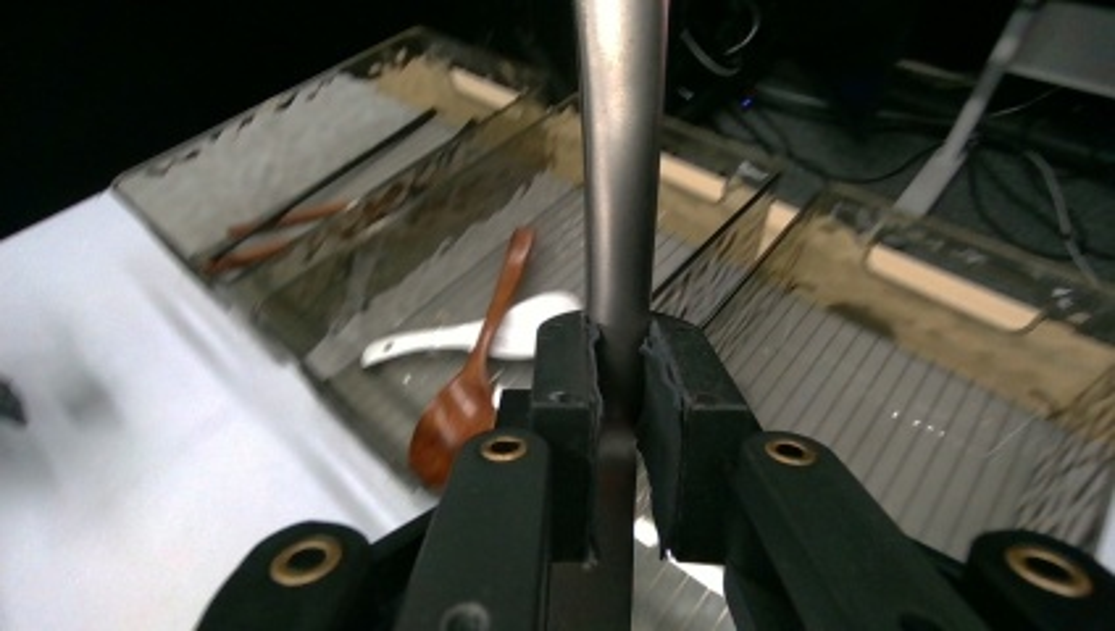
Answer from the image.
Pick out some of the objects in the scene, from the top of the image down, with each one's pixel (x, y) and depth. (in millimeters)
wooden chopstick: [298, 216]; 439 mm
wooden chopstick: [245, 256]; 415 mm
white ceramic spoon: [516, 337]; 340 mm
clear plastic tray: [966, 379]; 313 mm
brown wooden spoon: [464, 408]; 304 mm

